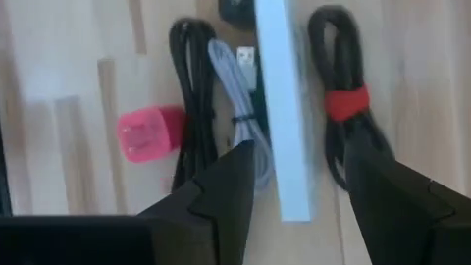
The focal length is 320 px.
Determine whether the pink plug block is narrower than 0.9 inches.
no
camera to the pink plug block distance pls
about 8.3 inches
